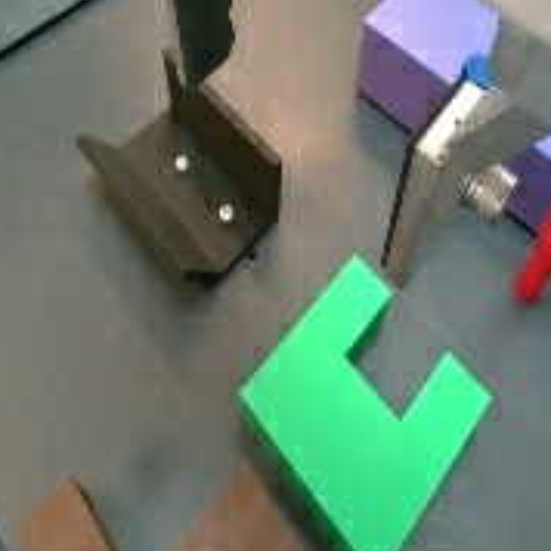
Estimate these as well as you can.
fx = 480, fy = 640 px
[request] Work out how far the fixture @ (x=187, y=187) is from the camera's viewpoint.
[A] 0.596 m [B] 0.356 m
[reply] [B] 0.356 m
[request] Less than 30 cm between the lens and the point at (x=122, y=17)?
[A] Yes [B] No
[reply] [B] No
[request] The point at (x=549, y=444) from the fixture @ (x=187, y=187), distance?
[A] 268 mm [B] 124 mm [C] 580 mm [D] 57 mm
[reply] [A] 268 mm
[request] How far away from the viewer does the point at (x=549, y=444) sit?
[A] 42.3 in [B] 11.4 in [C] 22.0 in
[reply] [B] 11.4 in
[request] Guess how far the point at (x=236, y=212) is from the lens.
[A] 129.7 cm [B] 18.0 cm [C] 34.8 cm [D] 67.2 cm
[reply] [C] 34.8 cm
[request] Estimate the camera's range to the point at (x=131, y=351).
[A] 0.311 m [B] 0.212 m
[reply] [A] 0.311 m
